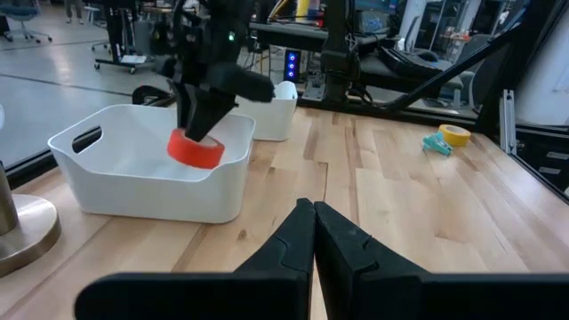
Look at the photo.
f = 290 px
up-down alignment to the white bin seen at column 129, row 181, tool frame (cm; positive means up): -5.6
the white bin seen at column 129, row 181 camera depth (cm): 27.5
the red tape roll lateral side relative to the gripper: left
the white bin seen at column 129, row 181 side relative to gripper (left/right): left
